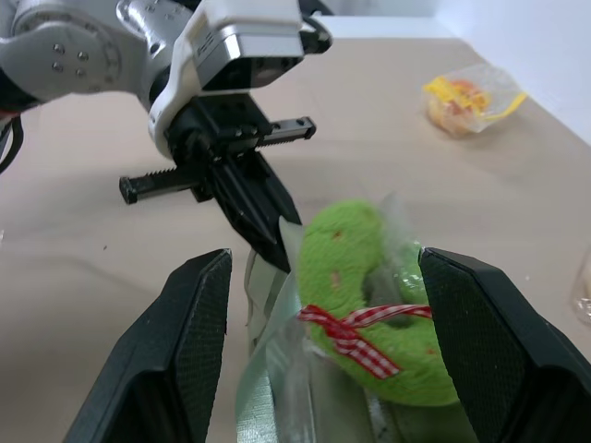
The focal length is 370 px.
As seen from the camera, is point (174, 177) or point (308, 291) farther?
point (174, 177)

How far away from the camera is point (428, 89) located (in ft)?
1.63

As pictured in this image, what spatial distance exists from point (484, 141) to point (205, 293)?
49.4cm

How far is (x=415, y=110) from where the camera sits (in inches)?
19.94

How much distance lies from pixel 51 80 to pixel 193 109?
94 mm

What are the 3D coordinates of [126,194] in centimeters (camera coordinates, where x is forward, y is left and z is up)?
(17.8, 8.1, 1.3)

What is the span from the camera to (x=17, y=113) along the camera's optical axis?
226mm

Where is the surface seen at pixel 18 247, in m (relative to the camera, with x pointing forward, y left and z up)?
(0.308, 0.234, -0.022)

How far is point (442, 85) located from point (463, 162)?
131 millimetres

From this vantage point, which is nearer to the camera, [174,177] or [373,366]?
[373,366]

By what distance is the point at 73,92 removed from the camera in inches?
8.66

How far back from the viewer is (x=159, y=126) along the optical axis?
19.4 cm

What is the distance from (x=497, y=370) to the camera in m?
0.07

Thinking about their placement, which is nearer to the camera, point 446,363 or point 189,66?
point 446,363

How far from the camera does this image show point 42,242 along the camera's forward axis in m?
0.31

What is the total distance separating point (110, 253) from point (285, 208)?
7.81 inches

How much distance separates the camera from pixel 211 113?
0.605 feet
